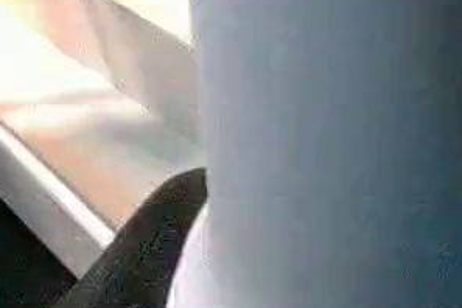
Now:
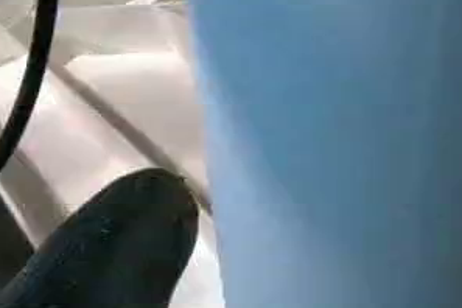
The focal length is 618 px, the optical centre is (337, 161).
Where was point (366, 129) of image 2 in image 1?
out of view
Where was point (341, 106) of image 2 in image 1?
out of view
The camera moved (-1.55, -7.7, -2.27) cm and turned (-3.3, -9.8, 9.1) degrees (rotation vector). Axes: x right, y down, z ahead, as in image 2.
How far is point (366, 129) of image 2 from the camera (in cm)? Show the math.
Match in image 1: out of view, so can't triangulate
Depth ≈ 5.1 cm
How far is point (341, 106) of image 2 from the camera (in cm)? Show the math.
Match in image 1: out of view, so can't triangulate
Depth ≈ 5.0 cm
